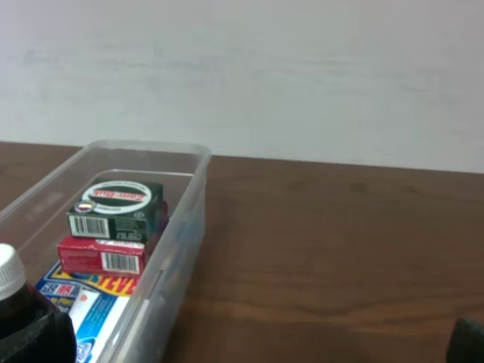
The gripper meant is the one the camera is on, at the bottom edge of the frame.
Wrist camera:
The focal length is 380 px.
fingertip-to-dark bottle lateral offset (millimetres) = 137 left
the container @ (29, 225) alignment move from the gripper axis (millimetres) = 186 left, then 66 down
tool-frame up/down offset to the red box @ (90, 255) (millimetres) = 90 down
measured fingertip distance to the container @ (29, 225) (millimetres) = 276
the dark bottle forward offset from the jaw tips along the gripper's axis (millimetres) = 90
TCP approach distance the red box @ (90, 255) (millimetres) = 188
